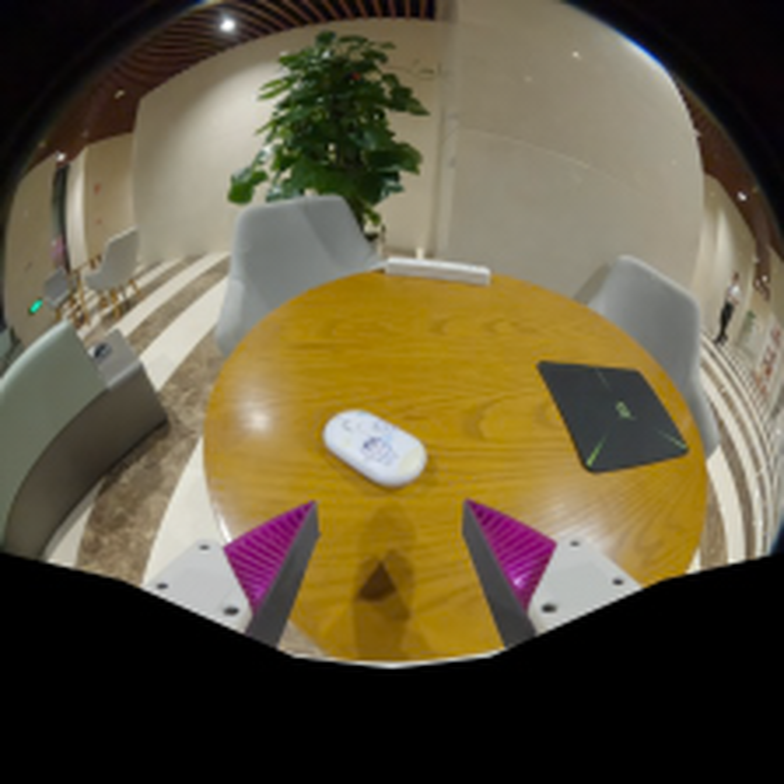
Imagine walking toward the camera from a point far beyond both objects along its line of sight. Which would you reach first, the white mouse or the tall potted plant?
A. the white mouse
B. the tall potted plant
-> B
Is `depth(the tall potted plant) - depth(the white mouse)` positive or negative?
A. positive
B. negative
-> A
